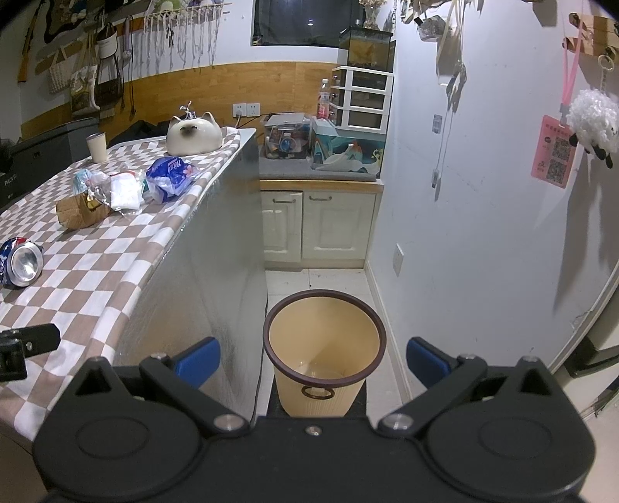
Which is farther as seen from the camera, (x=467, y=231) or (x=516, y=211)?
(x=467, y=231)

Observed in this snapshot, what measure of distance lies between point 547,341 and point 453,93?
647mm

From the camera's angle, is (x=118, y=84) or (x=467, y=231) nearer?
(x=467, y=231)

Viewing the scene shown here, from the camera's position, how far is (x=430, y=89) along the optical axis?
73.5 centimetres

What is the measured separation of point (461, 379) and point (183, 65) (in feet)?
6.549

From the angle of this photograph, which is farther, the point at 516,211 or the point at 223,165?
the point at 223,165

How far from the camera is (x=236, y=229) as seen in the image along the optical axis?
0.755 metres

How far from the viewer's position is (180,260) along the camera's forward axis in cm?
38.2

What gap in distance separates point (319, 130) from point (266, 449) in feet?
4.310

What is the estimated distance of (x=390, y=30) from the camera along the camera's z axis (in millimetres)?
944

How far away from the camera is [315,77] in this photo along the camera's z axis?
57.54 inches

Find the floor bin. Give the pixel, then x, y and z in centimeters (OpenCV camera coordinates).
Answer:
(324, 350), at (2.3, 22.2, 75.7)

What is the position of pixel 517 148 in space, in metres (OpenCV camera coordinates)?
(0.389, -0.231, 0.421)

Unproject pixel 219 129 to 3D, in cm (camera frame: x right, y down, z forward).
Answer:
(-28.9, -41.7, 76.2)

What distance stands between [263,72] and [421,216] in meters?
1.315

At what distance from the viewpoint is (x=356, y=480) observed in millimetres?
39

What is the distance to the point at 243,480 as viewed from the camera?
0.038 m

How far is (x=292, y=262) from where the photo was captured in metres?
1.522
